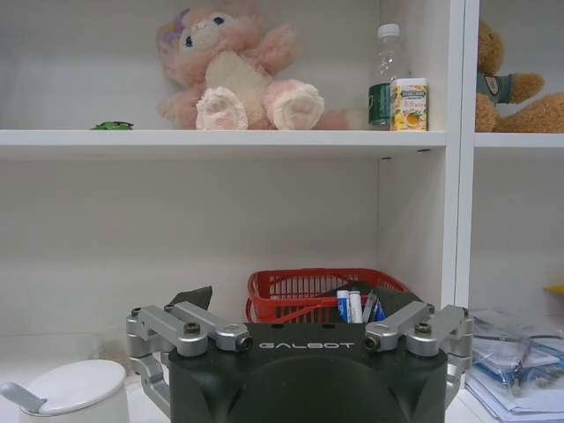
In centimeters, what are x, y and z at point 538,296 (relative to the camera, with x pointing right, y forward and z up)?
(55.0, 72.5, -17.5)

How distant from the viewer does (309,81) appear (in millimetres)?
652

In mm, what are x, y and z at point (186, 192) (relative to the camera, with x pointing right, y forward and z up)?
(-174, 650, 40)

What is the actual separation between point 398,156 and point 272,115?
24.0 cm

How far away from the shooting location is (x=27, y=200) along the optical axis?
0.63 meters

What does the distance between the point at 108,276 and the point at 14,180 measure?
243 millimetres

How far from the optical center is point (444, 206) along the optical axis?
44.4 cm

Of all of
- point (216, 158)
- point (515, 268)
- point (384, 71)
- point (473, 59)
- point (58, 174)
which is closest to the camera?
point (473, 59)

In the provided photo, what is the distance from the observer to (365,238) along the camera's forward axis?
0.68m

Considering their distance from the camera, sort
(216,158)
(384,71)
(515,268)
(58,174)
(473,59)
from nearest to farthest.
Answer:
(473,59) → (384,71) → (216,158) → (58,174) → (515,268)

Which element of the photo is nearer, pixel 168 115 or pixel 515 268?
pixel 168 115

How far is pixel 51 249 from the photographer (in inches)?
25.19

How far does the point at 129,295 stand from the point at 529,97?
81.2cm

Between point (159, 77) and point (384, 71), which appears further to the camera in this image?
point (159, 77)

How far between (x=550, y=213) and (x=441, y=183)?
0.44 m

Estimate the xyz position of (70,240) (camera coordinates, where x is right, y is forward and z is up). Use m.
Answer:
(-0.390, 0.641, -0.049)

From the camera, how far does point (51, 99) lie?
620mm

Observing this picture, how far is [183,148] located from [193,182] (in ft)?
0.67

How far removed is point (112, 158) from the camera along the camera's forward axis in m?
0.57

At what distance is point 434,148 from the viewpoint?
46.3cm

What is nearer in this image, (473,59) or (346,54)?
(473,59)

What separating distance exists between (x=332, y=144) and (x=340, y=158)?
0.18 meters

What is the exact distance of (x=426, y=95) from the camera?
1.580 feet
